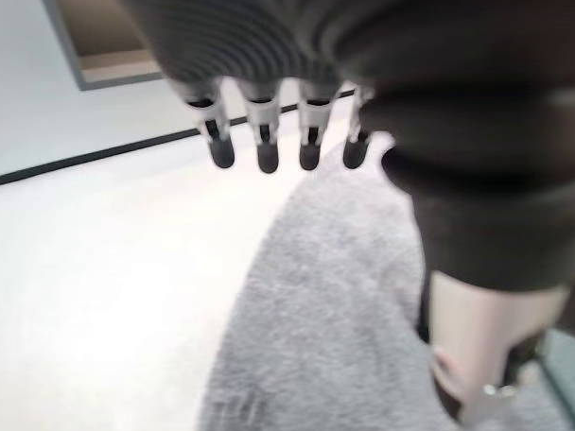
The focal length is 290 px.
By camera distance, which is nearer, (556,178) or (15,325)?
(556,178)

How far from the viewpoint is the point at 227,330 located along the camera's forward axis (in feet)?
1.982

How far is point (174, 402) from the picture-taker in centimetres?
51.2

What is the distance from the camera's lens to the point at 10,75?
76.8cm

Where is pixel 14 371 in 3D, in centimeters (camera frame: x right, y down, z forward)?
(-52.2, 29.9, 53.9)

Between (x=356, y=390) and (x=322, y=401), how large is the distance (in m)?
0.067

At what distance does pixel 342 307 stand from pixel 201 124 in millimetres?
610

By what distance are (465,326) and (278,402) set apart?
1.755 ft

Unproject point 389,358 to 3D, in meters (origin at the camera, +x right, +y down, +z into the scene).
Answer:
(0.204, 0.288, 0.570)

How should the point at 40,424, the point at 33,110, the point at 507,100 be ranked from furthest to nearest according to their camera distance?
the point at 33,110 → the point at 40,424 → the point at 507,100

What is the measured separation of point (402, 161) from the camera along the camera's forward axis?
65 mm

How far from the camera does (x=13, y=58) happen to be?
2.466 feet

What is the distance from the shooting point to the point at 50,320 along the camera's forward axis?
610mm

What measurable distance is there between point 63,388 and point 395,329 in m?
0.657

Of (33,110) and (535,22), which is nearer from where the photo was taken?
(535,22)

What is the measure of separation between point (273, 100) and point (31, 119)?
106.4 centimetres

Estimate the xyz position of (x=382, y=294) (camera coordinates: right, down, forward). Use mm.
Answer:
(221, 186, 671)

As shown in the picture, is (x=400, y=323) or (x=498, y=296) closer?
(x=498, y=296)

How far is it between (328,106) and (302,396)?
1.839ft

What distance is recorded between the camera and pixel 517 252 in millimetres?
58

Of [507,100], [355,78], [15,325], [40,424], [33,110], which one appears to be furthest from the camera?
[33,110]

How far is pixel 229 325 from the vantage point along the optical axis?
0.613m

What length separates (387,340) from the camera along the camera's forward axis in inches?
23.43
